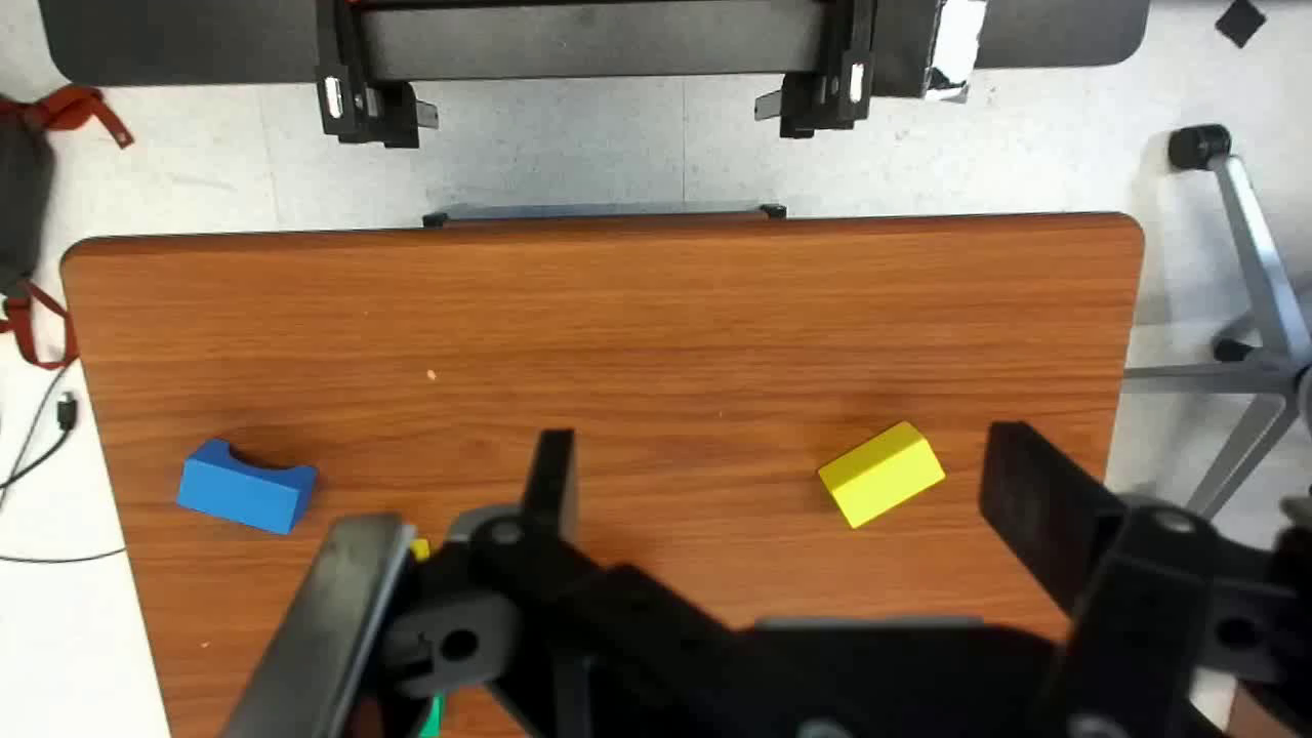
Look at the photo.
Quick one: is the arched blue block at (246, 490) under 7 cm wide?
a: Yes b: No
a
Give me the range from the camera to the arched blue block at (246, 490).
a: 18.6 cm b: 40.4 cm c: 27.4 cm d: 59.5 cm
b
